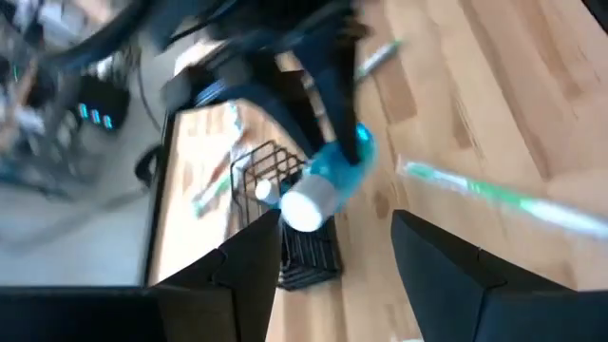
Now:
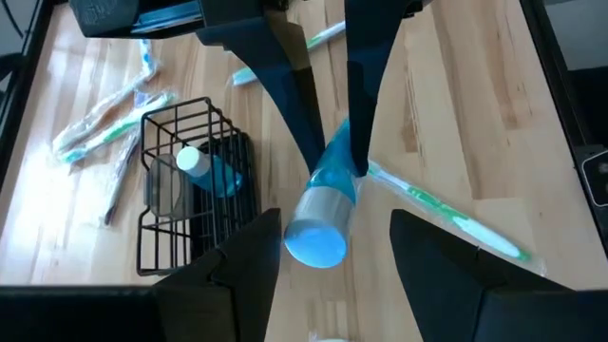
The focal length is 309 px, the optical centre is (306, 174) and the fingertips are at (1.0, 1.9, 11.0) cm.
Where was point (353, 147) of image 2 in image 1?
[341, 144]
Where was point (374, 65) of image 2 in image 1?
[327, 84]
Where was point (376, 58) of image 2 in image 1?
[327, 79]
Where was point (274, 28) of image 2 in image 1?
[267, 76]
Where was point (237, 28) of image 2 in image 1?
[243, 85]
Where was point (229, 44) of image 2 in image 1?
[245, 94]
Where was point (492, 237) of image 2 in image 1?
[570, 218]
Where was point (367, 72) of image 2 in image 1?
[323, 89]
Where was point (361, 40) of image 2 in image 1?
[314, 69]
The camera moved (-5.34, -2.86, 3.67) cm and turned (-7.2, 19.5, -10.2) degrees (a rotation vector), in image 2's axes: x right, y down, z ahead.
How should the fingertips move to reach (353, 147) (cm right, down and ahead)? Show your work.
In image 1: (341, 144)
Lens distortion: small
With the camera's turn undone = (341, 144) rotated by (7.2, -19.5, 10.2) degrees = (243, 100)
Shift in x = 243 - 353 = -110 px
Pixels from centre = 243 - 306 = -63 px
Depth = (focal length * move right - pixels from centre * move ahead) / shift = (309 * (-5.34) - (-63) * 3.67) / (-110) = (-1650.06 - (-231.21)) / (-110) = -1418.85 / (-110) = 12.9 cm
Right of the camera = (x - centre x) * depth / focal length = (353 - 306) * 12.9 / 309 = 2.0 cm
Down from the camera = (y - centre y) * depth / focal length = (147 - 174) * 12.9 / 309 = -1.1 cm
Offset = (right, down, depth) - fingertips = (2.0, -1.1, 12.9) - (1.0, 1.9, 11.0) = (1.0, -3.0, 1.9) cm
Between the fingers? no
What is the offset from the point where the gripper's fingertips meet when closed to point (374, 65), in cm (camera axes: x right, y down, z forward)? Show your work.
In image 1: (327, 84)
Lens distortion: small
With the camera's turn undone = (327, 84) rotated by (7.2, -19.5, 10.2) degrees = (239, 33)
Shift in x = 239 - 374 = -135 px
Pixels from centre = 239 - 306 = -67 px
Depth = (focal length * move right - pixels from centre * move ahead) / shift = (309 * (-5.34) - (-67) * 3.67) / (-135) = (-1650.06 - (-245.89)) / (-135) = -1404.17 / (-135) = 10.4 cm
Right of the camera = (x - centre x) * depth / focal length = (374 - 306) * 10.4 / 309 = 2.3 cm
Down from the camera = (y - centre y) * depth / focal length = (65 - 174) * 10.4 / 309 = -3.7 cm
Offset = (right, down, depth) - fingertips = (2.3, -3.7, 10.4) - (1.0, 1.9, 11.0) = (1.3, -5.6, -0.6) cm
Between the fingers? no
